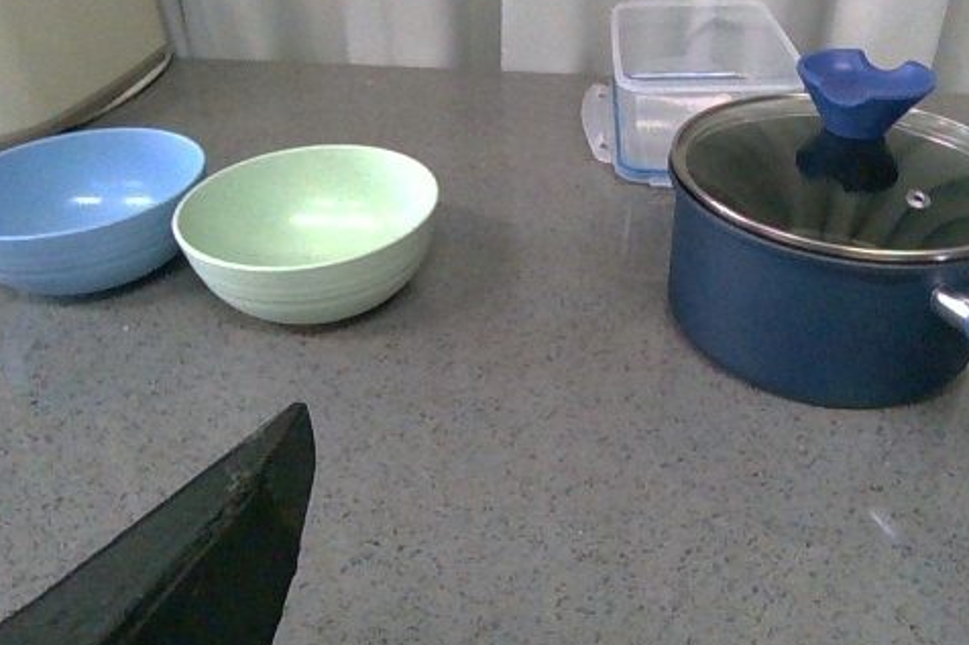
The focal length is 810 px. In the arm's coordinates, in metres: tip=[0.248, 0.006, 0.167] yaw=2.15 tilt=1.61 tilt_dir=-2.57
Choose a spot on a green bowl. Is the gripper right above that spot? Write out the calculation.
Green bowl: at (306, 235)
Going straight down, the gripper lands: below the image
Gap right in the image ≈ -0.167 m
Gap up in the image ≈ 0.352 m
Image right, in the arm's axes = (cos(yaw), sin(yaw)) = (cos(2.15), sin(2.15)) = (-0.547, 0.837)
Image up, in the arm's axes = (-sin(yaw), cos(yaw)) = (-0.837, -0.547)
Move = gap right × image right + gap up × image up = -0.167 × (-0.547, 0.837) + 0.352 × (-0.837, -0.547) = (-0.203, -0.332) m
New position = tip + move = (0.248, 0.006) + (-0.203, -0.332) = (0.045, -0.326) m
Length of the move = √((-0.203)² + (-0.332)²) = 0.389 m
Lined up (within 0.02 m)? 0.389 ≥ 0.02, so no
